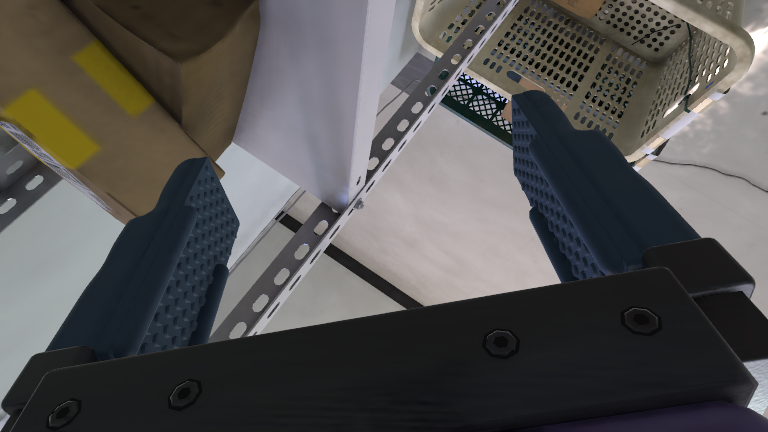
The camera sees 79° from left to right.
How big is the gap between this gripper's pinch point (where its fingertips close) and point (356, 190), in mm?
331

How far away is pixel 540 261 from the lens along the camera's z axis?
221.2 centimetres

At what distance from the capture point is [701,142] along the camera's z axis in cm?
127.1

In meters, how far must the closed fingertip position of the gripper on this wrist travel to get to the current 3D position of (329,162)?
0.286

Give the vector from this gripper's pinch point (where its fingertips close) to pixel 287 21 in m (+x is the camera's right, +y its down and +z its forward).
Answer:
(-0.057, -0.110, 0.154)

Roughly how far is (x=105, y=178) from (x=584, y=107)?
3.530 feet

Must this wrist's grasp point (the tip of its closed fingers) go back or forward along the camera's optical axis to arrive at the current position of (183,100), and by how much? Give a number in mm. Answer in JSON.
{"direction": "forward", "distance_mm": 148}

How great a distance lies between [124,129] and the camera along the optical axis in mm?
306

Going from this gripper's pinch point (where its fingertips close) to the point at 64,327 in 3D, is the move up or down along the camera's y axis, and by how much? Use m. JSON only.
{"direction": "down", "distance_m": 0.040}

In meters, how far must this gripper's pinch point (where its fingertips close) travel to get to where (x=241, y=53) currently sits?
0.225

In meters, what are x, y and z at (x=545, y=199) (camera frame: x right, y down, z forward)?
(0.042, -0.004, 0.121)

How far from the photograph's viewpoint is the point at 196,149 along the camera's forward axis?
339 millimetres

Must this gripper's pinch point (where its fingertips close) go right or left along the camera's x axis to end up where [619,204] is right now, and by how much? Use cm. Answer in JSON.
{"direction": "right", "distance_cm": 5.2}

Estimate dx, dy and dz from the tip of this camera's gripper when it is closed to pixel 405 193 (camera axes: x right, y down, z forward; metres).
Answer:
(0.119, -0.101, 2.303)

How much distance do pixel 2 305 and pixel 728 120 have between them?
1522 millimetres

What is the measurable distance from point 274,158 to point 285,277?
330.6 centimetres

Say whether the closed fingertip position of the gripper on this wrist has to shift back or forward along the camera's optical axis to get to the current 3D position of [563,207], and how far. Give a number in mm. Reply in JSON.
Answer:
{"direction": "back", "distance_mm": 52}

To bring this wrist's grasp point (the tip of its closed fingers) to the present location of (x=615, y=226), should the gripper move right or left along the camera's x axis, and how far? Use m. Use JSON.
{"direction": "right", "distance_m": 0.050}

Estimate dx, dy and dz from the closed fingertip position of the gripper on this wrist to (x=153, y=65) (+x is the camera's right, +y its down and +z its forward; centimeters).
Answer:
(-13.3, -7.4, 13.1)

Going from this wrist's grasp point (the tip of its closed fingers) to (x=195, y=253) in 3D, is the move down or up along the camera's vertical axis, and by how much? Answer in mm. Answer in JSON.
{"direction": "down", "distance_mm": 27}
